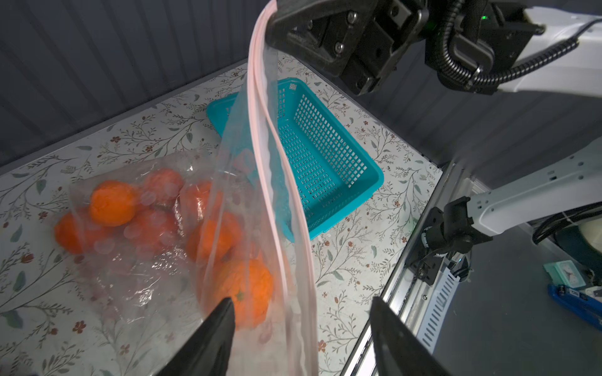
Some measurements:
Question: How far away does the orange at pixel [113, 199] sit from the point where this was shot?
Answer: approximately 31.8 cm

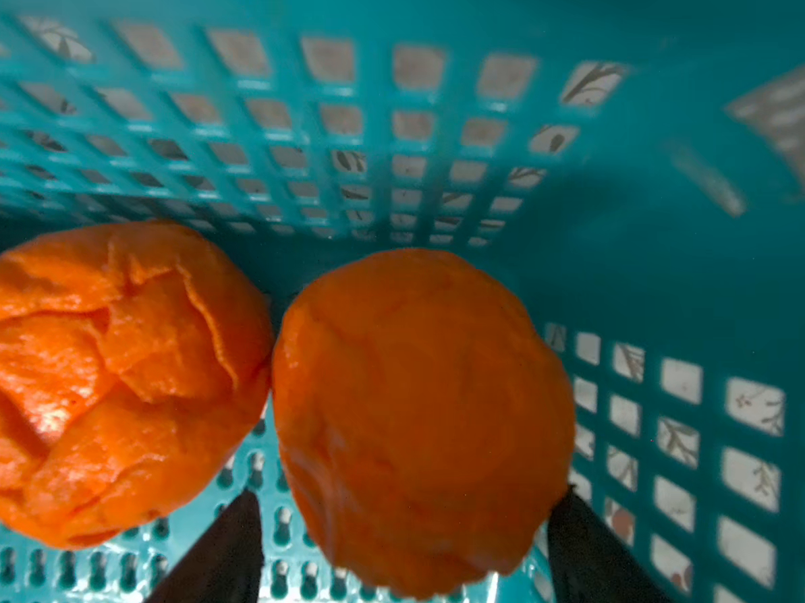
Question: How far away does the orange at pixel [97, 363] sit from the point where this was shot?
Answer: approximately 9.0 cm

